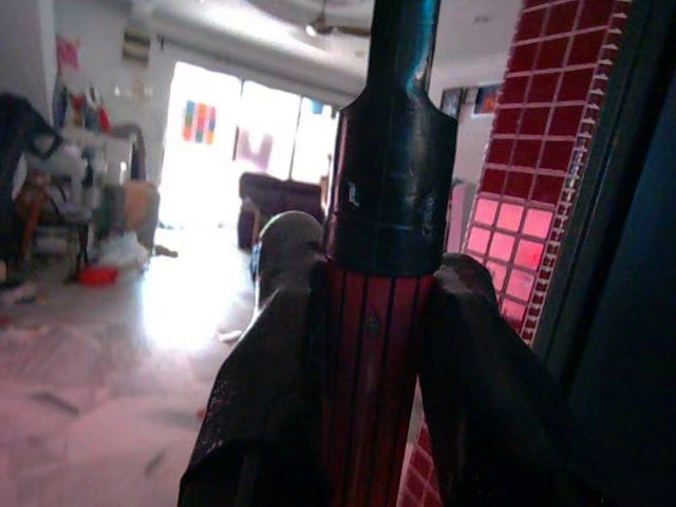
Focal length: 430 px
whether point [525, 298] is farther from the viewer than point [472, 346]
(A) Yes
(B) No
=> A
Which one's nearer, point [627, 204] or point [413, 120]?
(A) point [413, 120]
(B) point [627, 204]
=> A
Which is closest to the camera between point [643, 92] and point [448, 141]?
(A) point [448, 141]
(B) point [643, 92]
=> A
